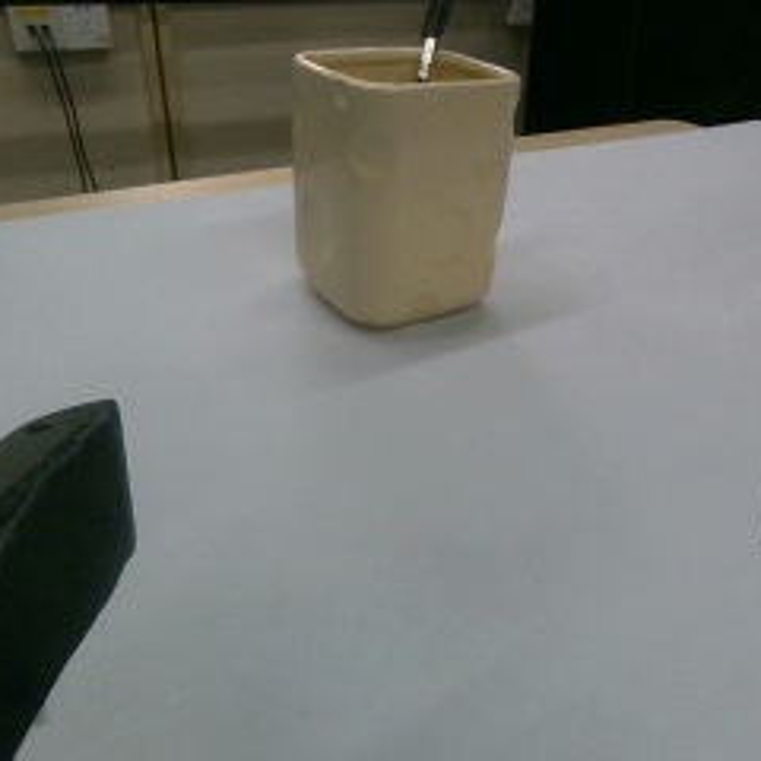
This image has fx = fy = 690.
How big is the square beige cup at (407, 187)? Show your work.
Actual size ≈ 13.4 cm
Edges: (407, 49), (407, 321)
Size in pixels = 321 − 49 = 272 px
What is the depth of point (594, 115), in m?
1.507
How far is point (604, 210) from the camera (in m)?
0.465
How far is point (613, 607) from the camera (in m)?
0.200
